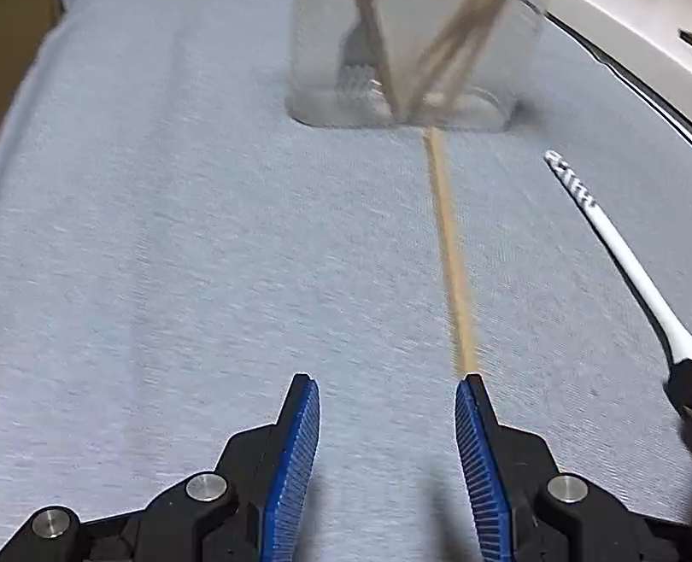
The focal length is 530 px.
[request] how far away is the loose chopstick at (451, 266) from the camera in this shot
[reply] Estimated at 22 centimeters.
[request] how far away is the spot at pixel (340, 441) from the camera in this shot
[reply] Estimated at 16 centimeters.
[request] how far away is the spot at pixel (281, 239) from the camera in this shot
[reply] Estimated at 22 centimeters.
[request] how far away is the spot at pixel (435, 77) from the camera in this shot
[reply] Estimated at 28 centimeters.
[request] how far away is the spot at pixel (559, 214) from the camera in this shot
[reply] Estimated at 26 centimeters.
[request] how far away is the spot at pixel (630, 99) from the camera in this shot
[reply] Estimated at 39 centimeters.
